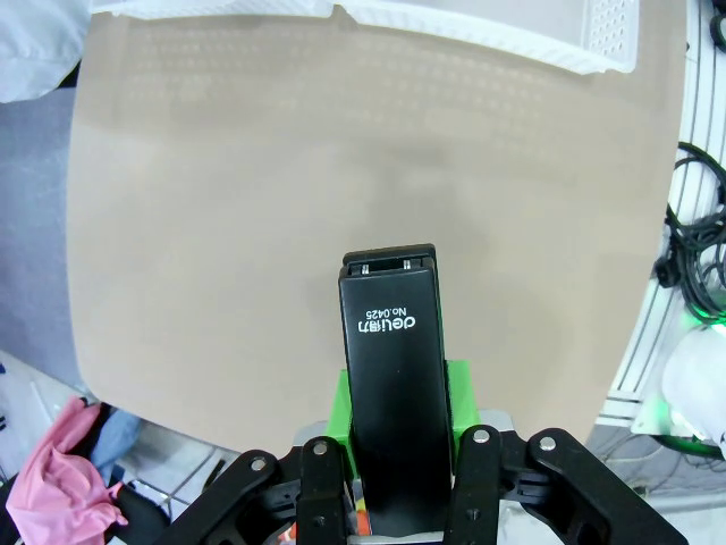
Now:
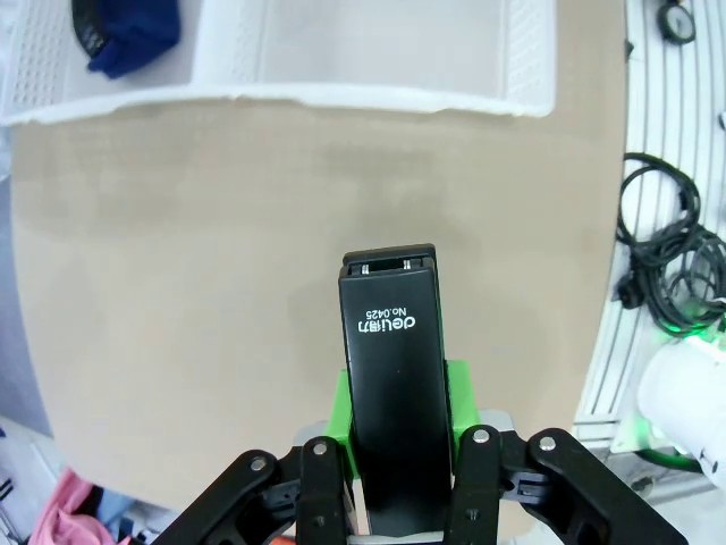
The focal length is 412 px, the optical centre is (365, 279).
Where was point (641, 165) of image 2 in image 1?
[686, 155]
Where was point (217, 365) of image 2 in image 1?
[278, 278]
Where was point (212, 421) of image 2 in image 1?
[260, 339]
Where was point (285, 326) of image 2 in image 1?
[357, 243]
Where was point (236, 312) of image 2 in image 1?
[309, 224]
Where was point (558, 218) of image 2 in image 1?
[622, 175]
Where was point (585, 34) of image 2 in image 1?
[656, 21]
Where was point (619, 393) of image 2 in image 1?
[645, 372]
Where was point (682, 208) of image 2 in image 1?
[719, 202]
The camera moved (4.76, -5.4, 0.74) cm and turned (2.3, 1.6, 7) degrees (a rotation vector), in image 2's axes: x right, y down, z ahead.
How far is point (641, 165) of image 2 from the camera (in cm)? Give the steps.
Same point in image 1: (686, 155)
Lens distortion: too large to triangulate
Depth by eye ≈ 40.2 cm
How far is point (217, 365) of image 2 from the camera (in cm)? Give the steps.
Same point in image 1: (278, 278)
Lens distortion: too large to triangulate
Depth by eye ≈ 34.9 cm
